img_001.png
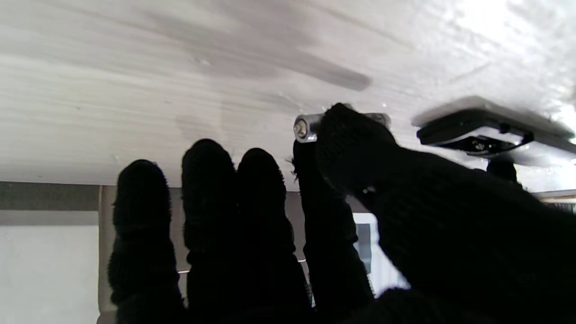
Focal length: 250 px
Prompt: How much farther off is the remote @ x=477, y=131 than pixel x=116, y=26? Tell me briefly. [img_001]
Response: The extra depth of the remote @ x=477, y=131 over pixel x=116, y=26 is 61 millimeters.

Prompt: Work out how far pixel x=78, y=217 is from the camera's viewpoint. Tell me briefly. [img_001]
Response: The camera is separated from pixel x=78, y=217 by 379 millimeters.

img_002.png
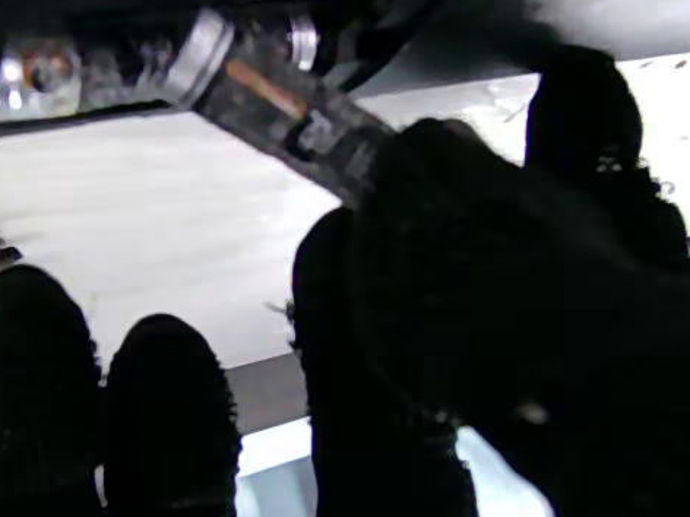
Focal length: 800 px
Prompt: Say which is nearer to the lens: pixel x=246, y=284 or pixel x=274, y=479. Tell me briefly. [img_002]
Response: Looking at pixel x=246, y=284 and pixel x=274, y=479, what sits nearer the lens is pixel x=246, y=284.

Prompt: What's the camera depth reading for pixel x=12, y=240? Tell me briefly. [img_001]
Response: The camera sees pixel x=12, y=240 at a depth of 341 millimeters.

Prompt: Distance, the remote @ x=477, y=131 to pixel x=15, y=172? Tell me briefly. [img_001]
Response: The segment joining the remote @ x=477, y=131 and pixel x=15, y=172 has a length of 416 millimeters.

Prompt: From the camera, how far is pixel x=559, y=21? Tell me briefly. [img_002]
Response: The range from the camera to pixel x=559, y=21 is 128 millimeters.

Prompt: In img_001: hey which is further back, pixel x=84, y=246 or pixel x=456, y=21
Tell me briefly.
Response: For pixel x=84, y=246 versus pixel x=456, y=21, the deeper object is pixel x=84, y=246.

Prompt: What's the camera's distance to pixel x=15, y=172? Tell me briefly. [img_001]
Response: Pixel x=15, y=172 has a depth from the camera of 261 millimeters.

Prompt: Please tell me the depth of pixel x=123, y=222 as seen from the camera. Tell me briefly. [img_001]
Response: Looking through the camera, pixel x=123, y=222 is about 86 millimeters away.

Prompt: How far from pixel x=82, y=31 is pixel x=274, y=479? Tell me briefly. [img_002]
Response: In the real scene, pixel x=274, y=479 and pixel x=82, y=31 are separated by 517 millimeters, point to point.

